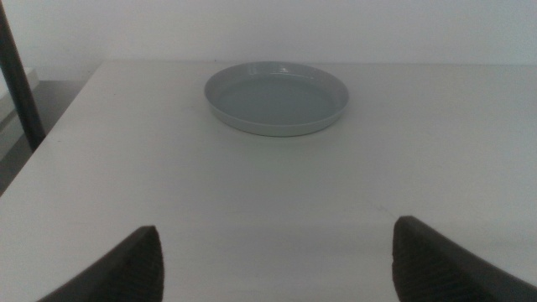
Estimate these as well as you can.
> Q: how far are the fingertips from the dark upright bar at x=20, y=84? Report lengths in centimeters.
38.2
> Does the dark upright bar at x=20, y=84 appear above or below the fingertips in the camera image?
above
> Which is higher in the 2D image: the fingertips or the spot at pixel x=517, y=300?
the fingertips
